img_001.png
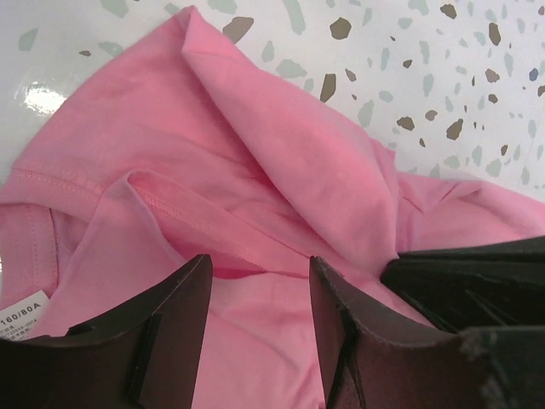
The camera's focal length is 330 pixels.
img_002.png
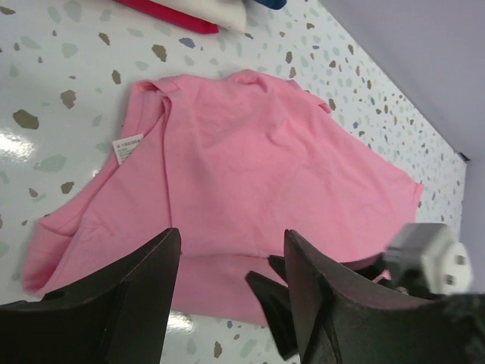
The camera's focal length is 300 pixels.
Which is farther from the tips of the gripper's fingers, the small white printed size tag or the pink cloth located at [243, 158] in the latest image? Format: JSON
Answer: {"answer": "pink cloth"}
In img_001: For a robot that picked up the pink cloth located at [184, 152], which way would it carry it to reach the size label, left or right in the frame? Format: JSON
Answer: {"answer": "left"}
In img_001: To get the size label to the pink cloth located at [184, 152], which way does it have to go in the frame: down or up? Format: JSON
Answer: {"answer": "up"}
